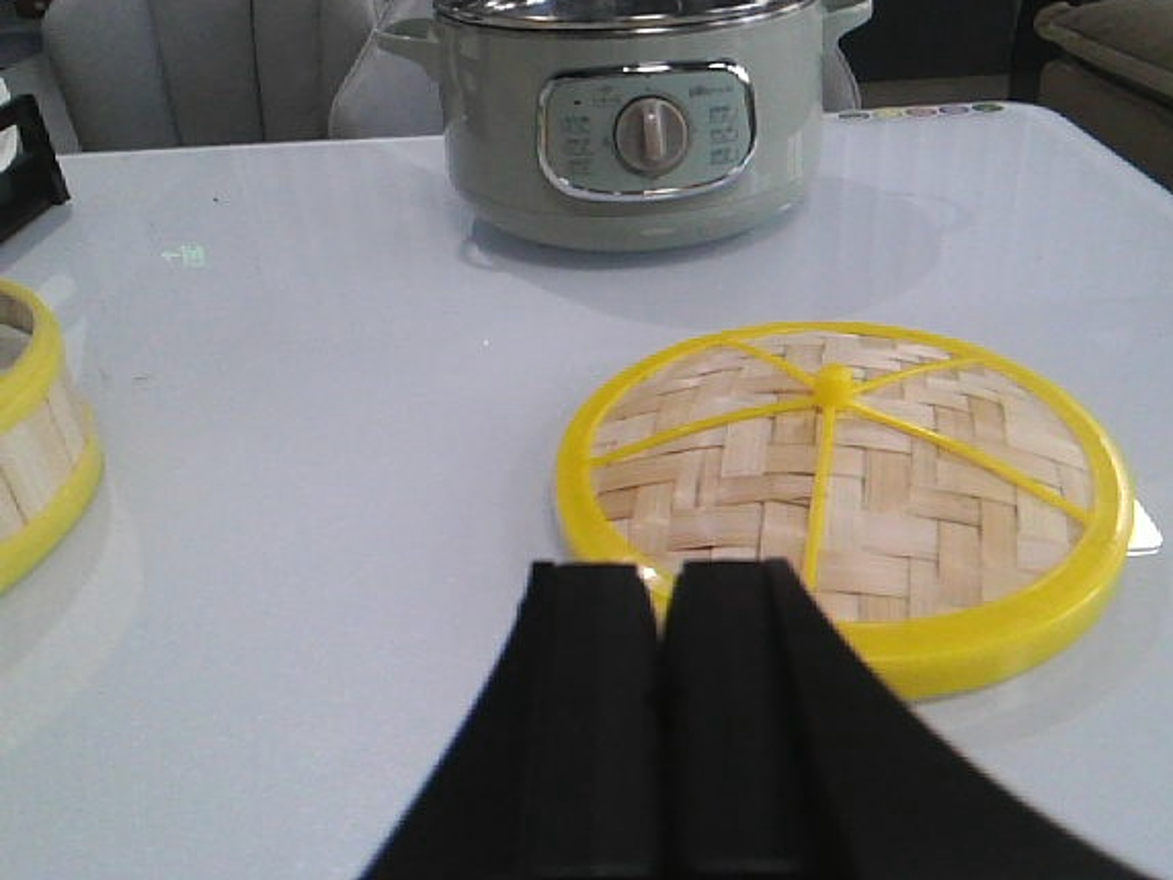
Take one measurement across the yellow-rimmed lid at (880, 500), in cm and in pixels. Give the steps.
Real size: about 21.6 cm
Opposite edges: (590, 398), (1116, 583)
Size in pixels = sqrt((1116 - 590)^2 + (583 - 398)^2) = 558 px
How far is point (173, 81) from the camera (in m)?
1.440
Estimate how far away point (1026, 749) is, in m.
0.301
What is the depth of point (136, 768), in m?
0.306
